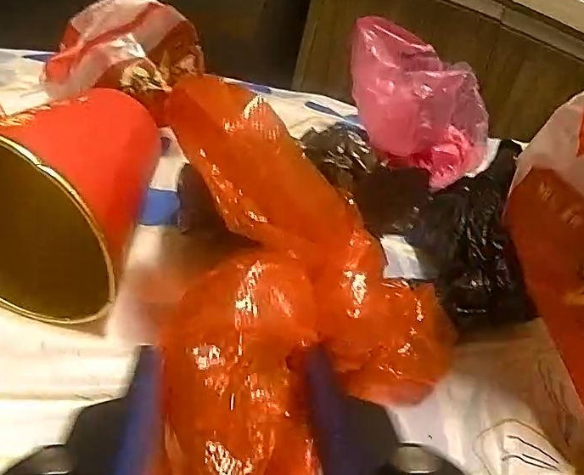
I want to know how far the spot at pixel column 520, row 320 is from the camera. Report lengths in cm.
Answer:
22.5
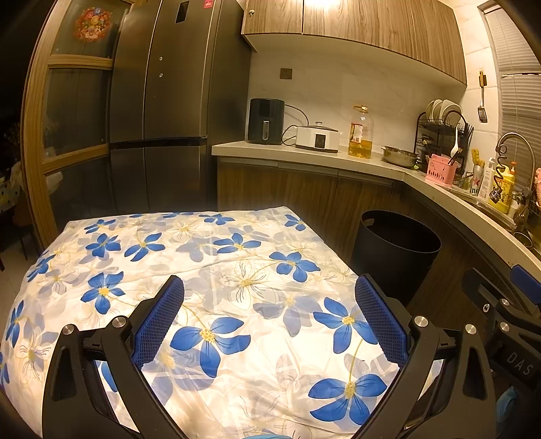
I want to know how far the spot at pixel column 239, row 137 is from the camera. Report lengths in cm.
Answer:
135.8
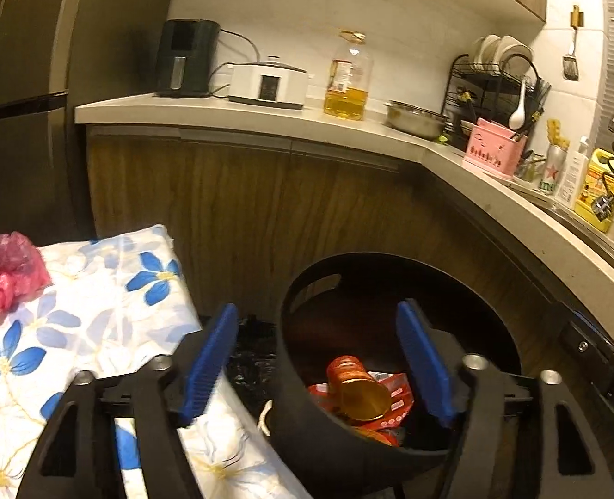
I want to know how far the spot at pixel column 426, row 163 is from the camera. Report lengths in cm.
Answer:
65.2
